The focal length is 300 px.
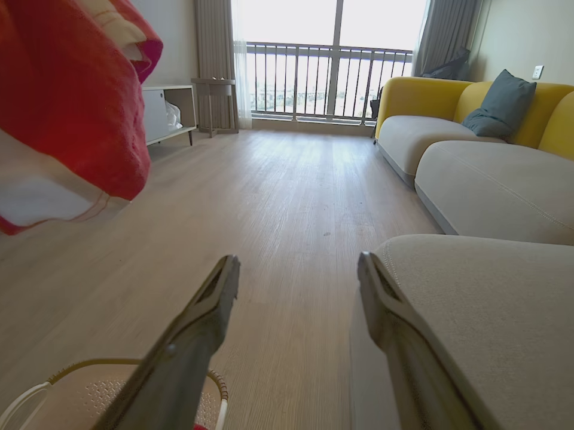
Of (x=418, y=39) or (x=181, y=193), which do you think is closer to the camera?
(x=181, y=193)

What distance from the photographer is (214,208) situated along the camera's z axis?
4.607 ft

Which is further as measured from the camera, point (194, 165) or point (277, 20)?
point (277, 20)

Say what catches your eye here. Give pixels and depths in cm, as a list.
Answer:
- yellow-backed sofa [552,177]: 82.0 cm
- seat [511,310]: 33.0 cm
- low cabinet [168,113]: 206.5 cm

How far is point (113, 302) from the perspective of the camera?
32.88 inches

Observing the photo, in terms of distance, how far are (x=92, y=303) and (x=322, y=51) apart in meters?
3.256

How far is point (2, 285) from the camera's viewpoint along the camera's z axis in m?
0.890

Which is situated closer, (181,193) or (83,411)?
(83,411)

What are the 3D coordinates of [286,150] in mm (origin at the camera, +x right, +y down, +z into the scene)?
(0, -538, 2479)

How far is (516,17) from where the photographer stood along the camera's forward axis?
78.79 inches

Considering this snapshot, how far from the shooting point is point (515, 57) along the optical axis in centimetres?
198.3

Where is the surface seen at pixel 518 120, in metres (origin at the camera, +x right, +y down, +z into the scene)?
(1.133, -0.465, 1.394)

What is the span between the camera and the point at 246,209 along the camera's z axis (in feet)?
4.594

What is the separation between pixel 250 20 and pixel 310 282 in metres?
3.288

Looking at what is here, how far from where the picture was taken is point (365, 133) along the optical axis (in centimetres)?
323.0

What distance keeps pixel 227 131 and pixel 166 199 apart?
6.087 feet

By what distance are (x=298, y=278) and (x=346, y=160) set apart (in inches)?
58.37

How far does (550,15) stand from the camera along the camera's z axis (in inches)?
65.98
